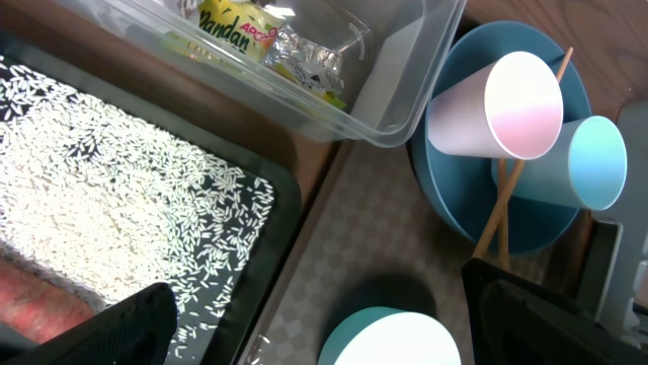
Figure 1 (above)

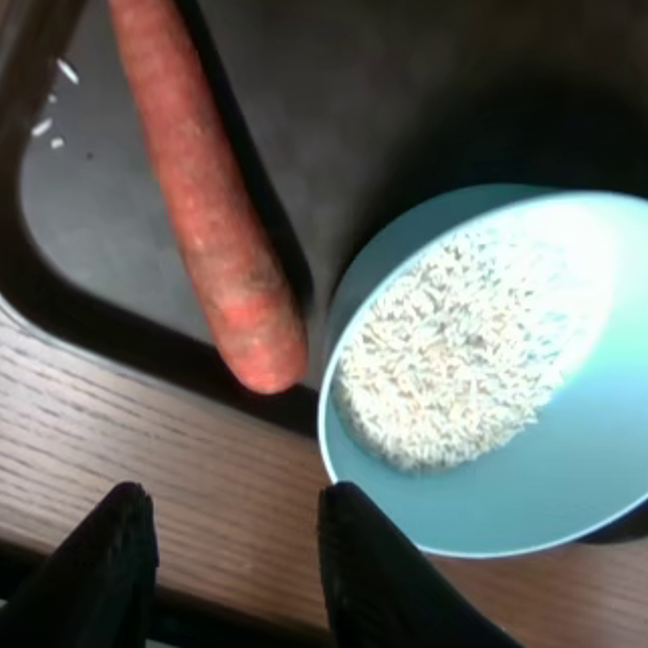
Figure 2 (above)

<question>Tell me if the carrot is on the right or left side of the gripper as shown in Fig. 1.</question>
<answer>Left.</answer>
